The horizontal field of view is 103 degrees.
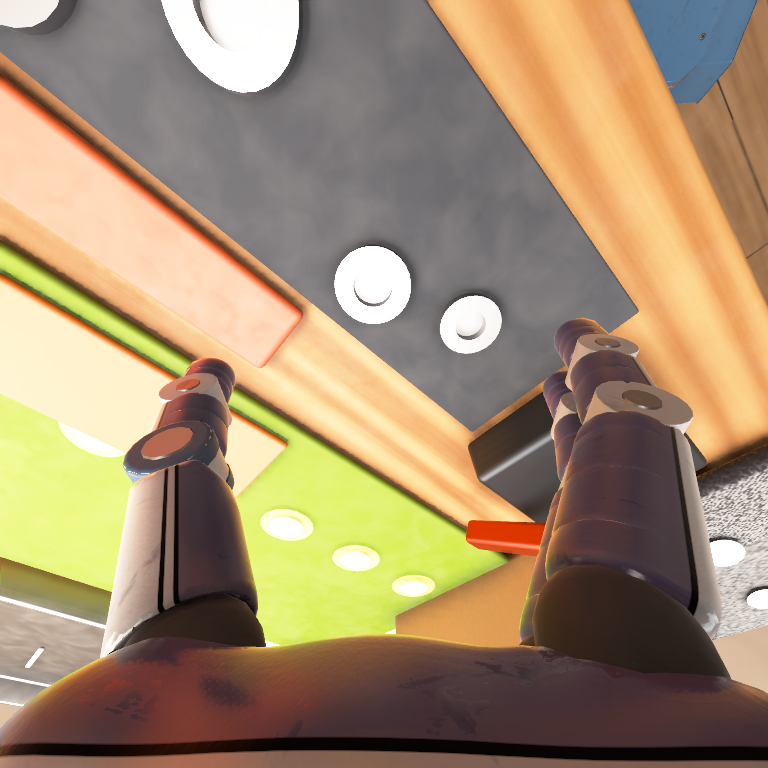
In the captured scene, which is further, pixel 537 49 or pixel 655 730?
pixel 537 49

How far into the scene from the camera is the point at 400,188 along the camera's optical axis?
232 millimetres

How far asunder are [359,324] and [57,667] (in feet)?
4.072

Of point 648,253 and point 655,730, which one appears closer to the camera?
point 655,730

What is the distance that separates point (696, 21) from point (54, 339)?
3.302 feet

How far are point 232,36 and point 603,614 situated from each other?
314 mm

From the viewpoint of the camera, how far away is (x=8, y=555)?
494mm

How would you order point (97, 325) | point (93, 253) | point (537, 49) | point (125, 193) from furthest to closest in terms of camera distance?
point (97, 325), point (93, 253), point (125, 193), point (537, 49)

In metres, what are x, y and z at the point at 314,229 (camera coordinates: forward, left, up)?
(0.248, 0.057, 0.126)

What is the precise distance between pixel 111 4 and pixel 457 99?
0.719ft

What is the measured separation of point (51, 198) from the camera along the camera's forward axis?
22.9 cm

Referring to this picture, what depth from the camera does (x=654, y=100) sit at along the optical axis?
20.9 cm

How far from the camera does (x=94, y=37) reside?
0.191 metres

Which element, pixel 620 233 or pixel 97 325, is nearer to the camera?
pixel 620 233

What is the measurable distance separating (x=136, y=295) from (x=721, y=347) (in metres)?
0.573

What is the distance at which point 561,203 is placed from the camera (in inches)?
9.32

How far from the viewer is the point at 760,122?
2.504ft

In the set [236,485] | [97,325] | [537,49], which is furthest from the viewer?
[236,485]

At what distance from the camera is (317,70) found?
0.651 ft

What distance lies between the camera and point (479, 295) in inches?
10.51

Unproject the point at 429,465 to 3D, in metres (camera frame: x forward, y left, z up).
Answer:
(0.398, -0.060, -0.107)

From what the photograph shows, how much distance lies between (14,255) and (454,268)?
371 millimetres

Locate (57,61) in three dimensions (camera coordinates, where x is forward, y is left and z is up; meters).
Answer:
(0.197, 0.212, 0.209)
